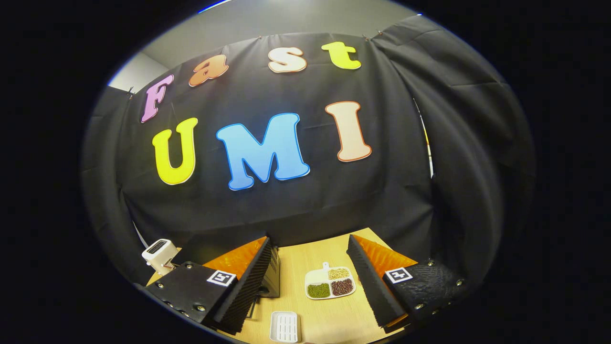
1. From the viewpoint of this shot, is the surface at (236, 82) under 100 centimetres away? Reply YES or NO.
YES
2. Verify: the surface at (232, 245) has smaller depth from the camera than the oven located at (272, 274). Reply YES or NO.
NO
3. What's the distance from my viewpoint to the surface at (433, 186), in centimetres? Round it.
56 centimetres
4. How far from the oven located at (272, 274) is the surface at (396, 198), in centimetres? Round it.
62 centimetres
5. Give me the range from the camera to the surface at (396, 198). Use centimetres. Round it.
62 centimetres
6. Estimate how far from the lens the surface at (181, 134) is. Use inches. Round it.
19 inches
